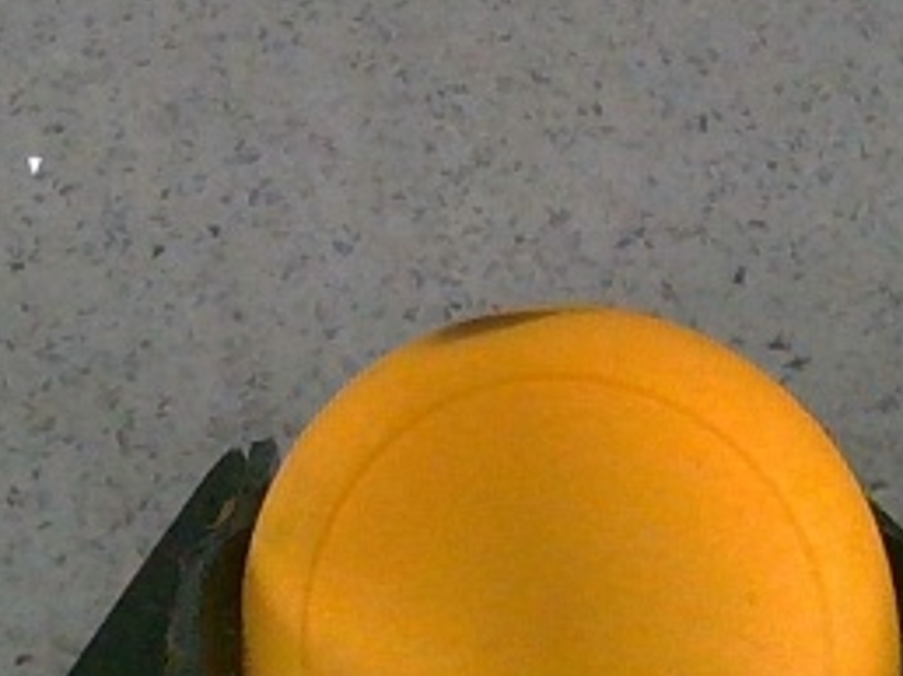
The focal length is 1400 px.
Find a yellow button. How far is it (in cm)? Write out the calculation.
Position in the image: (572, 653)
Opposite edges: (246, 654), (897, 654)
Size in the image = 897 − 246 = 651 px
Real size ≈ 3.5 cm
Distance from the camera = focal length × real size ÷ size in the image = 1400 × 3.5 ÷ 651 = 7.5 cm
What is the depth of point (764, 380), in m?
0.084
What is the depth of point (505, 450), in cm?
7.9
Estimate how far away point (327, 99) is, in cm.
26.0
